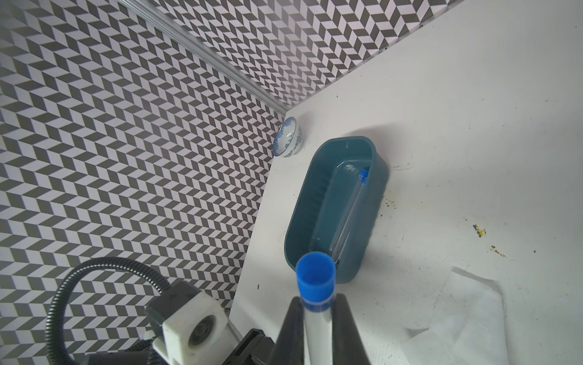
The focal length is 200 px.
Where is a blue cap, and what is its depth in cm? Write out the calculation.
Pixel: (314, 266)
Endpoints: (296, 277), (335, 277)
Apparent span = 335 - 296 = 39 px
Actual span ≈ 1.4 cm
Depth = focal length · actual span / apparent span = 200 · 1.4 / 39 = 7.2 cm
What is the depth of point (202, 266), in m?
0.628
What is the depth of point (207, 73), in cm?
64.9
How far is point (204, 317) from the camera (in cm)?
14.8
